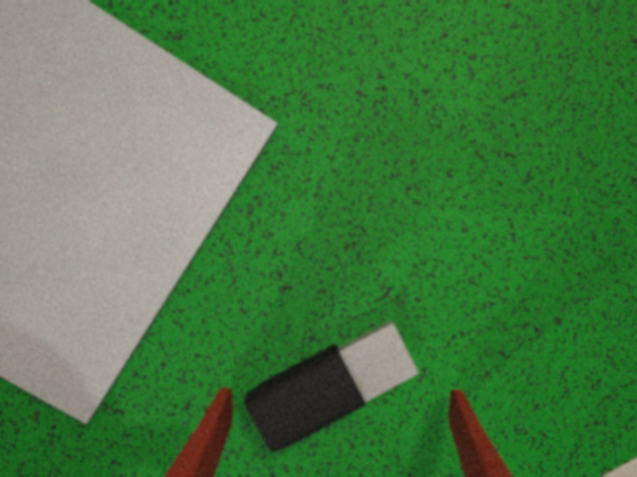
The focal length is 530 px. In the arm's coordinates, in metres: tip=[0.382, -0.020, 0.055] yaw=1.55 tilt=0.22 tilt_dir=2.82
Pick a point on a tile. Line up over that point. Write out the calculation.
Tile: at (69, 188)
Spot straight below the gripper: (340, 398)
Error right in the picture ≈ -0.073 m
Error up in the picture ≈ 0.059 m
Picture right, in the arm's axes = (cos(yaw), sin(yaw)) = (cos(1.55), sin(1.55)) = (0.021, 1.000)
Picture up, in the arm's axes = (-sin(yaw), cos(yaw)) = (-1.000, 0.021)
Move = error right × picture right + error up × picture up = -0.073 × (0.021, 1.000) + 0.059 × (-1.000, 0.021) = (-0.061, -0.072) m
Target = tip + move = (0.382, -0.020) + (-0.061, -0.072) = (0.321, -0.092) m
Distance to move = √((-0.061)² + (-0.072)²) = 0.094 m
Lined up before moving (within 0.02 m)? 0.094 ≥ 0.02, so no
